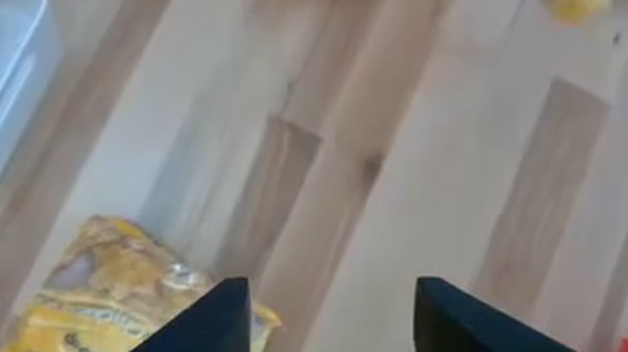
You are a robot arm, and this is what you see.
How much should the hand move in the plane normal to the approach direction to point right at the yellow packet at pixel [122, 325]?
left 9.7 centimetres, down 13.5 centimetres
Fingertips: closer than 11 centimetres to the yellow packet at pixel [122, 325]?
no
